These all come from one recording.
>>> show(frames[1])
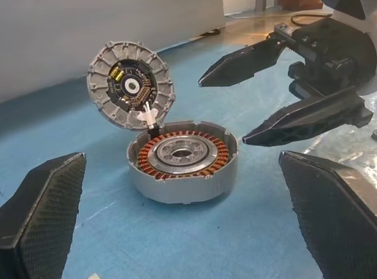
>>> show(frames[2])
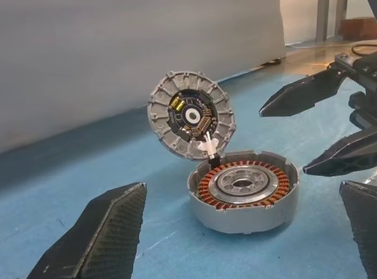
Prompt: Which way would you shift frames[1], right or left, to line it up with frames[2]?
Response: right

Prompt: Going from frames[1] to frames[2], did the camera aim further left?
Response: yes

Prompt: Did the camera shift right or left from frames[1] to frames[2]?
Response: left

